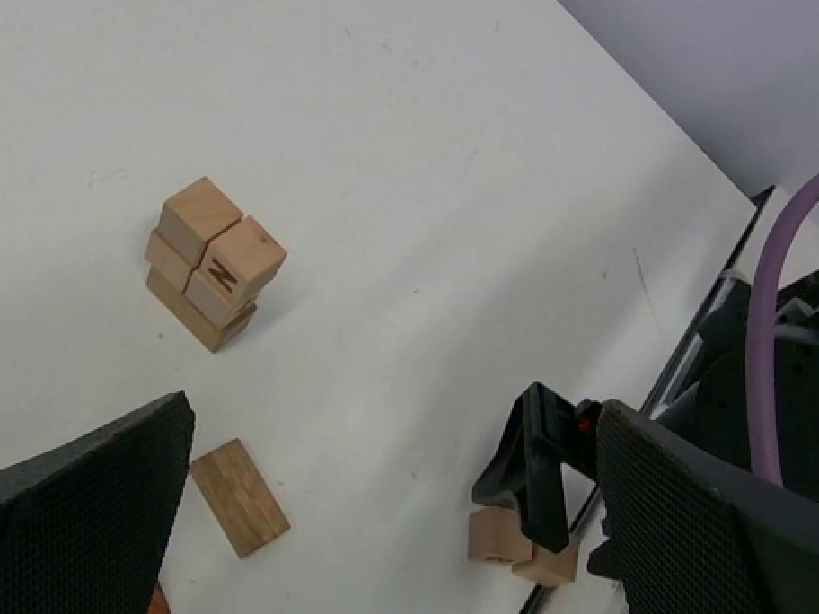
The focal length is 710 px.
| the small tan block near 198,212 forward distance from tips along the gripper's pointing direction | 7.6 in |
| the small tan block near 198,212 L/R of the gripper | Left |
